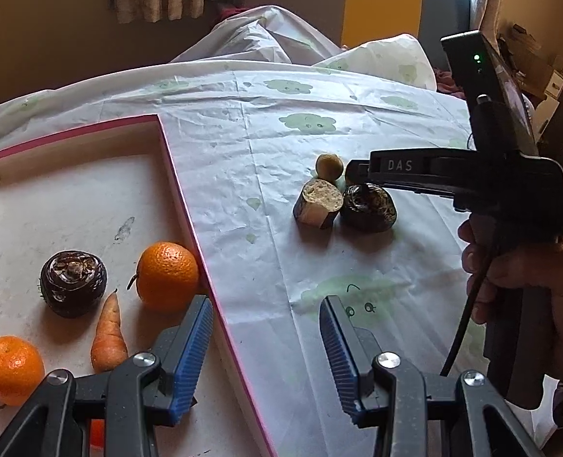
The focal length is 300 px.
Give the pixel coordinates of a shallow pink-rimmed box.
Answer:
(184,194)

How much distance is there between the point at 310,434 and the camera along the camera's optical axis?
0.132 meters

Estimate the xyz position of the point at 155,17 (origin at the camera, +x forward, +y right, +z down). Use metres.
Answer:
(0.721, -0.394, -0.676)

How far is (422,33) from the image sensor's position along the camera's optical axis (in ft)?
3.192

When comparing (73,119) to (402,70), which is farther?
(402,70)

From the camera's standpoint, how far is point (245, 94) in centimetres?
34.4

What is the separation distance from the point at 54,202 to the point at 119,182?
0.061 metres

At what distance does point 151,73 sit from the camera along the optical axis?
33.8cm

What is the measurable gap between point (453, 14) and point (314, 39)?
89.3 centimetres

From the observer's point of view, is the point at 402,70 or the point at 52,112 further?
the point at 402,70

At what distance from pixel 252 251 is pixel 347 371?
0.136 metres

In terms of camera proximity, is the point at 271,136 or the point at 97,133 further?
the point at 271,136

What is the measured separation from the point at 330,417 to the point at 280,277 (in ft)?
0.313

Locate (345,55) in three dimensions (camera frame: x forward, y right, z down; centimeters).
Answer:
(57.5, 14.7, -38.1)

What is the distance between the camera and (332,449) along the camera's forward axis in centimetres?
12.7

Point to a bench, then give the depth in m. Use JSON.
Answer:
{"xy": [272, 112], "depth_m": 0.329}

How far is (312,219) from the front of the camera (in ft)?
0.735

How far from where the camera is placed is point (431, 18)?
3.057 ft

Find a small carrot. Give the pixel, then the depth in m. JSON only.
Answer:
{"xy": [110, 336], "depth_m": 0.131}

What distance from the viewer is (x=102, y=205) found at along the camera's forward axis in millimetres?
204
